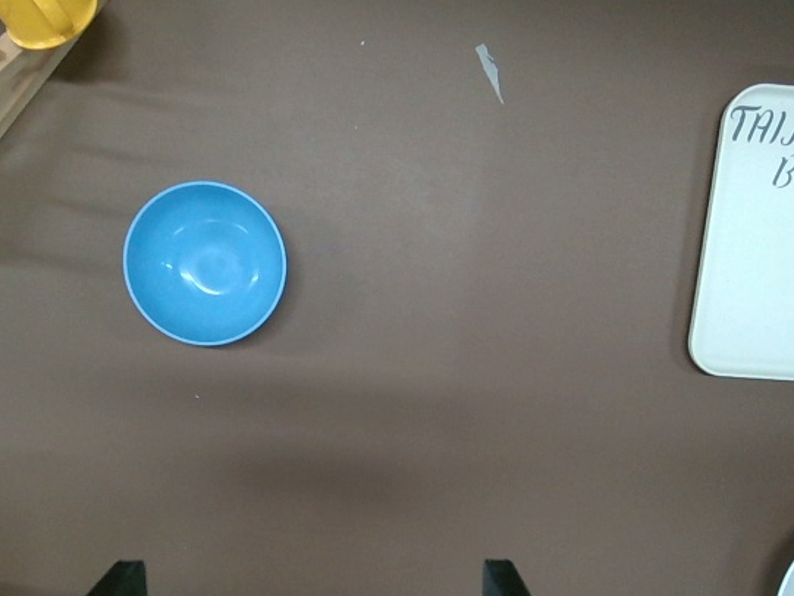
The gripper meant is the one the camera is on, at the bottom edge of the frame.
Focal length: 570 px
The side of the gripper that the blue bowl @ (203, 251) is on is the left.
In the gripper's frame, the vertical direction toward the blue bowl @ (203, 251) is up.
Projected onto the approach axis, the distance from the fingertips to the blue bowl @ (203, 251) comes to 35.3 cm.
